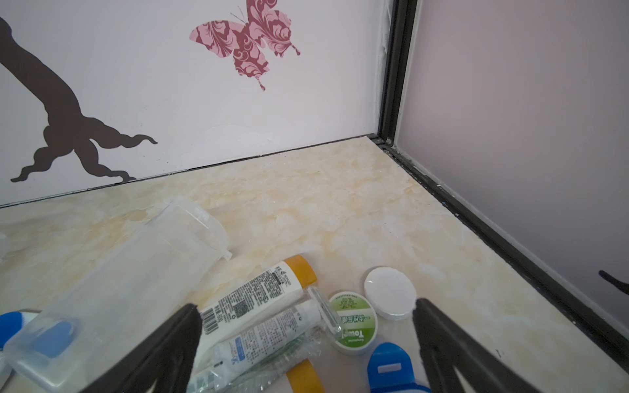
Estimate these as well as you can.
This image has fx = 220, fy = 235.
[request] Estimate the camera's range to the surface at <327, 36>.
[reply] 42 centimeters
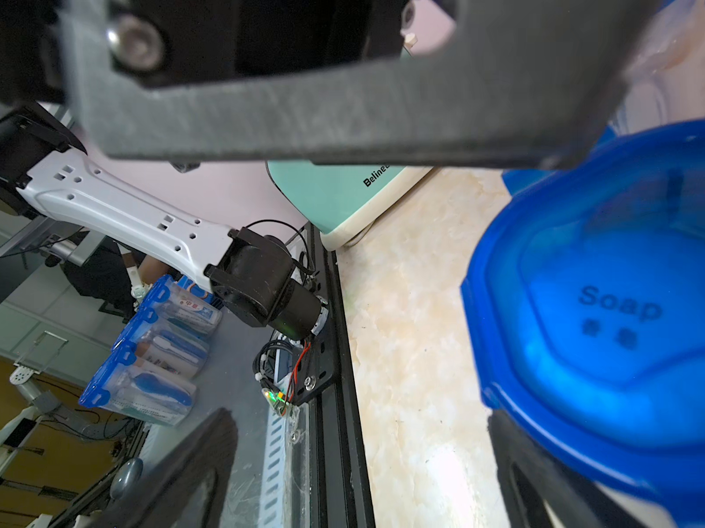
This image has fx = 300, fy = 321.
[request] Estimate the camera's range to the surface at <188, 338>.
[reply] 62 centimeters
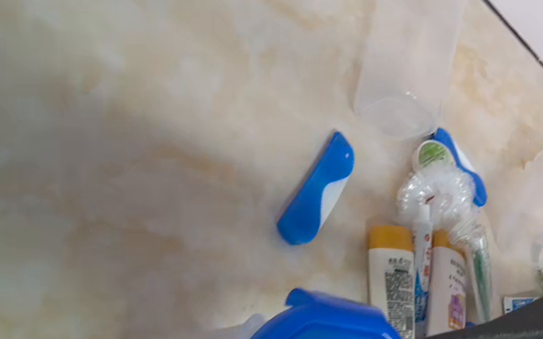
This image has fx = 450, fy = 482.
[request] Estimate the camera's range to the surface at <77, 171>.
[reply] 26 centimeters
